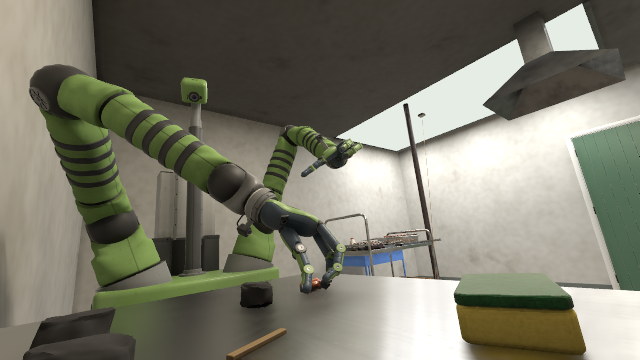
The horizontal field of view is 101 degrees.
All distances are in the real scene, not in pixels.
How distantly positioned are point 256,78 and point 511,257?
14.346ft

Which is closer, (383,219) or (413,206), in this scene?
(383,219)

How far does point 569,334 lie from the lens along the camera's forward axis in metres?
0.152

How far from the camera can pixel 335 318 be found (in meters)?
0.264

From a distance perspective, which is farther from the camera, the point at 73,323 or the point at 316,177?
the point at 316,177

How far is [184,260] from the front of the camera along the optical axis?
3.292 ft

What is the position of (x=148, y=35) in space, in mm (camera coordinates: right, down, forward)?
(-1367, -1152, 2097)

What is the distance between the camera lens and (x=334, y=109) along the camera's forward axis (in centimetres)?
356.6

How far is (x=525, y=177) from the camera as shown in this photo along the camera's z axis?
3904 millimetres

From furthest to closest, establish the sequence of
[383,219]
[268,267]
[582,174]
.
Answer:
[383,219]
[582,174]
[268,267]

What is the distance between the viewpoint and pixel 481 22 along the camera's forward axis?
2282 millimetres

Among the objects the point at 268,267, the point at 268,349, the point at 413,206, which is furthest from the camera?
the point at 413,206

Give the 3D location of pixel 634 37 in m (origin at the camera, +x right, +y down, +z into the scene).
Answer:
(3.186, -1.443, 2.664)

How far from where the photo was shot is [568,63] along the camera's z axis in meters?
1.884

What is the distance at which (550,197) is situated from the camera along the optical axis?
3.665 m

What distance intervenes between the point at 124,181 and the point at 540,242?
524.5cm

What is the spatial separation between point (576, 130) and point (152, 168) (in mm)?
5264

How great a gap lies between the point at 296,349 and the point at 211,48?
2622 mm

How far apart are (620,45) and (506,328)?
428.3cm

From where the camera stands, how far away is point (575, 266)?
3421mm

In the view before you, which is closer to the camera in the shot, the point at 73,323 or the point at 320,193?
the point at 73,323

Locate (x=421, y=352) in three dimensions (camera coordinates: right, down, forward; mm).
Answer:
(66, 113, 172)

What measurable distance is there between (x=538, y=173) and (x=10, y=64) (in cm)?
500.5
